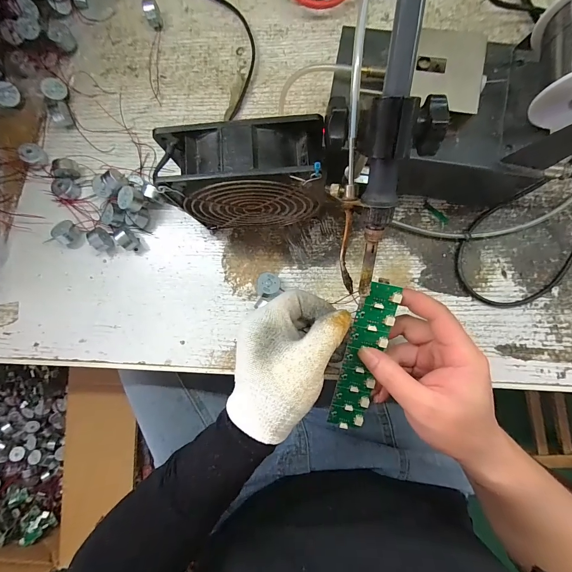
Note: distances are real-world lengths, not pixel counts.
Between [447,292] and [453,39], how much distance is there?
0.689 feet

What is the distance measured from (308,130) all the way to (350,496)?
37.0 centimetres

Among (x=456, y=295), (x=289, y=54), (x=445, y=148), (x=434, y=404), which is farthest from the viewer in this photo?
(x=289, y=54)

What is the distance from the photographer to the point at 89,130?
0.337m

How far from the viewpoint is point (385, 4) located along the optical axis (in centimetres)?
33.0

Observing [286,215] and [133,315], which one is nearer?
[286,215]

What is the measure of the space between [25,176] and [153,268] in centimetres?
18.3

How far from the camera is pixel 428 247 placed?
30.5cm

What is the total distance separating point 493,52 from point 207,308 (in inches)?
13.59

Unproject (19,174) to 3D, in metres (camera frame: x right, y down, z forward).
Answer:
(-0.297, -0.124, 0.329)

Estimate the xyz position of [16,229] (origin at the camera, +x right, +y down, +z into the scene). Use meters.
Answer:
(-0.293, -0.062, 0.322)

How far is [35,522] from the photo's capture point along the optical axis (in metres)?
0.517

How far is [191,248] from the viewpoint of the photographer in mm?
319

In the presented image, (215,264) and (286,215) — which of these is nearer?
(286,215)

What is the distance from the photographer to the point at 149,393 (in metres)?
0.389

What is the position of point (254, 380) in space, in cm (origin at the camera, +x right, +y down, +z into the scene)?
(-2.3, 6.9, 21.6)

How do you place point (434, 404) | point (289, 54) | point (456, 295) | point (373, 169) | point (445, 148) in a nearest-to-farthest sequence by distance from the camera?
point (373, 169)
point (434, 404)
point (445, 148)
point (456, 295)
point (289, 54)

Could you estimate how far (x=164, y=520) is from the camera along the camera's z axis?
235 millimetres

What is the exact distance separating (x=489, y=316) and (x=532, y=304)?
0.144ft

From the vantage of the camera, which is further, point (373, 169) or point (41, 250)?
point (41, 250)

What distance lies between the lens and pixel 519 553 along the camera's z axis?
27.0 cm

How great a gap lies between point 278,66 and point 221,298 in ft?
0.878

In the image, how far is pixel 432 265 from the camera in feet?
0.993
